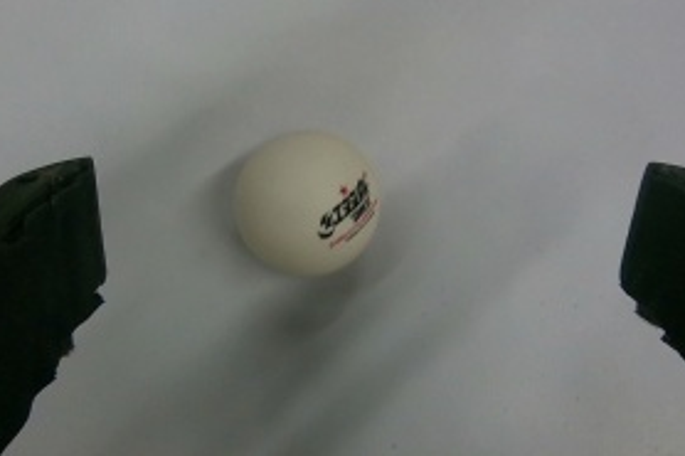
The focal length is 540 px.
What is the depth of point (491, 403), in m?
0.150
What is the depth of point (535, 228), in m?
0.169
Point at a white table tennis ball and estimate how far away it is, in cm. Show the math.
Location: (306, 210)
Edges: (235, 203), (378, 203)
Span in the image = 378 - 235 = 143 px
Physical span ≈ 3.7 cm
Depth = focal length * physical span / span in the image = 540 * 3.7 / 143 = 14.0 cm
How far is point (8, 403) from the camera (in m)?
0.067
